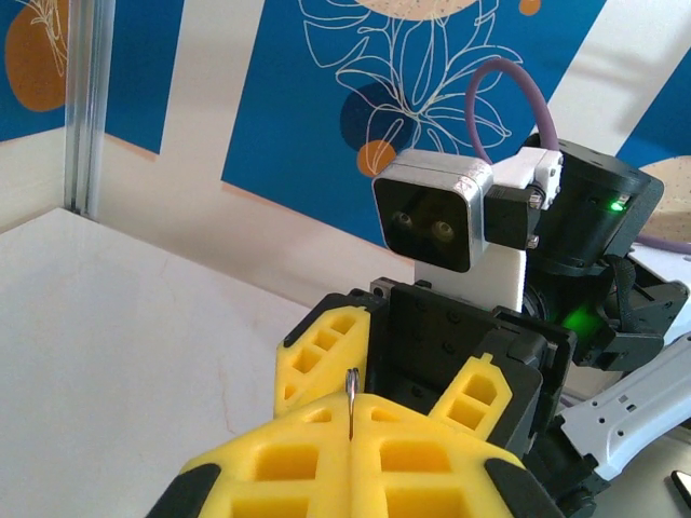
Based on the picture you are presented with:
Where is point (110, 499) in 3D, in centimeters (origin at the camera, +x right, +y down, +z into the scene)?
(-21.1, 21.6, 37.6)

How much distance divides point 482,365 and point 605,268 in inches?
4.96

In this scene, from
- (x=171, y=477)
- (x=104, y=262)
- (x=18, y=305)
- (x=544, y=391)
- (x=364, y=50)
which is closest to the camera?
(x=544, y=391)

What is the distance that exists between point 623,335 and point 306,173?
524 mm

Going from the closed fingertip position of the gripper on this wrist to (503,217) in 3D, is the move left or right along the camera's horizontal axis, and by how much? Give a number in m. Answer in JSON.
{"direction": "right", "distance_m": 0.055}

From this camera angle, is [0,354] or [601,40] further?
[601,40]

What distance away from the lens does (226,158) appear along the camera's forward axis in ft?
2.257

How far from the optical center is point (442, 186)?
14.9 cm

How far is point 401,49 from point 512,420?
0.563m

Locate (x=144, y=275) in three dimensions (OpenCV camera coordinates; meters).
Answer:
(-0.305, 0.026, 0.637)

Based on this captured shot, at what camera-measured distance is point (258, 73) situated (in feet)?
2.046

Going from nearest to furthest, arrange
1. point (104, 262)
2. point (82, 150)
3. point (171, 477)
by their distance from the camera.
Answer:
point (171, 477) → point (104, 262) → point (82, 150)

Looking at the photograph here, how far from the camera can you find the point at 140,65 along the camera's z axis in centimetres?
64.2

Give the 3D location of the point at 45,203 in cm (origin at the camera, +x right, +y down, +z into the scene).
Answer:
(-49.1, -9.0, 68.7)

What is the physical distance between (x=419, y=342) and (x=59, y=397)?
424 mm

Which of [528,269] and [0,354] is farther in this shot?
[0,354]

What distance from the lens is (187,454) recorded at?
0.434 meters

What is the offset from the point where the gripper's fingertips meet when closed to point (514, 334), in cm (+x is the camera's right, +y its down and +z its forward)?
(6.3, -0.6, 6.9)

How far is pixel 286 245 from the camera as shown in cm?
74.0

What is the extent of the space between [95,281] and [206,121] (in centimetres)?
29.1

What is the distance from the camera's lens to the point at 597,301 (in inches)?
9.61

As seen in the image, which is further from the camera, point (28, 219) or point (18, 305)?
point (28, 219)

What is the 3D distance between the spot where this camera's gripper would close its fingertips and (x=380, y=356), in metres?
0.107

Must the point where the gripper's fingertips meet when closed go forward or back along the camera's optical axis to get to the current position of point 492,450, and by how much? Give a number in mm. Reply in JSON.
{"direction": "back", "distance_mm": 27}

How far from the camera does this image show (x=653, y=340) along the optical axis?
25.2cm

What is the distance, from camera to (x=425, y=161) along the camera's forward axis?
16.2 cm

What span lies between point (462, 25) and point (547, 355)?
53.0cm
